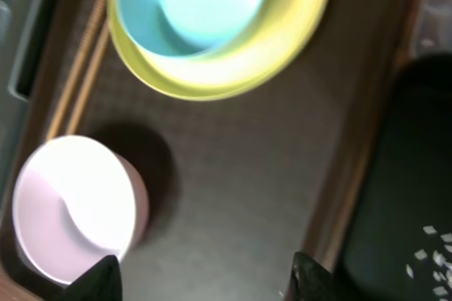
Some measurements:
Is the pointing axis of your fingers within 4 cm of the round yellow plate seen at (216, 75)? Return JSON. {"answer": true}
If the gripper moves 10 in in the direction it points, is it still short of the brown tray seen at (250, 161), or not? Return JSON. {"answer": false}
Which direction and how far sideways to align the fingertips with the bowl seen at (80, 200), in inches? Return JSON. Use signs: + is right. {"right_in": -4.6}
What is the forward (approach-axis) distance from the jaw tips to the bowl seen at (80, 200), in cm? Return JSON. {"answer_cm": 19.7}
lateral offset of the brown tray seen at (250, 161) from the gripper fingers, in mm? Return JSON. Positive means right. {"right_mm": 40}
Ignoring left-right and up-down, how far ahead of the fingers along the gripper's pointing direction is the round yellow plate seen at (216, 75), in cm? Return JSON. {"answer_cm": 20.7}
